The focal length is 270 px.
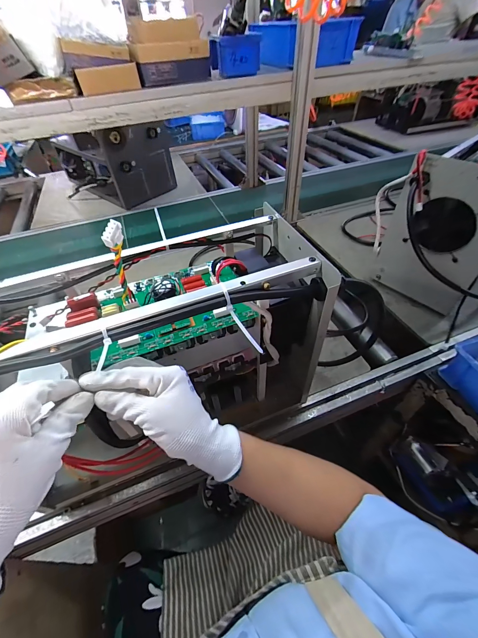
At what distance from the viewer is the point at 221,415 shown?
48.6cm

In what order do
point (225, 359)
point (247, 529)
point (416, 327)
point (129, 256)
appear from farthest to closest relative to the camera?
point (416, 327), point (247, 529), point (225, 359), point (129, 256)

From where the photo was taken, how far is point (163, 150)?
1.120 m

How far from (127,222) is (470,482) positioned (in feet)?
4.455

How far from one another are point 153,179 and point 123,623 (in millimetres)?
1312

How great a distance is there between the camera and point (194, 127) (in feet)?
5.531

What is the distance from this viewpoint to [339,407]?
1.710ft

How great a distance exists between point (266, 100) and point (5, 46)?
57.7 cm

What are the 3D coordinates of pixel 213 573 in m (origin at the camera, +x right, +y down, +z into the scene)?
(-0.048, 0.489, 0.523)

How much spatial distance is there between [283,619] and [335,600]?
0.158 feet

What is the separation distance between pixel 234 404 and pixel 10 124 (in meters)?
0.760

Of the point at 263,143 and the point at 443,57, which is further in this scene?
the point at 263,143

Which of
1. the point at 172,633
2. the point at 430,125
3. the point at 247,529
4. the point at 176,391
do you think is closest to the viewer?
the point at 176,391

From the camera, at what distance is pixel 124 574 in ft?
1.743

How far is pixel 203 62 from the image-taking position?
664 millimetres

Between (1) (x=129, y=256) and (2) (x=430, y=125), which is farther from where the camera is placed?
(2) (x=430, y=125)

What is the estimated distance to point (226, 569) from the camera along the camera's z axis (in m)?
0.523

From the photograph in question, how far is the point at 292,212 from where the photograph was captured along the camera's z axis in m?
0.958

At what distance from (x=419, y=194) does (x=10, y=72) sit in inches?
33.62

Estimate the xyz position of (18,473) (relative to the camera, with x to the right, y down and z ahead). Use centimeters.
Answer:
(-15.2, 10.7, 18.8)

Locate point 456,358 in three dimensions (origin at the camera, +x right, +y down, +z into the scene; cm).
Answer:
(40.5, 7.4, 50.6)

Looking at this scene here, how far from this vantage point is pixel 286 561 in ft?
1.612
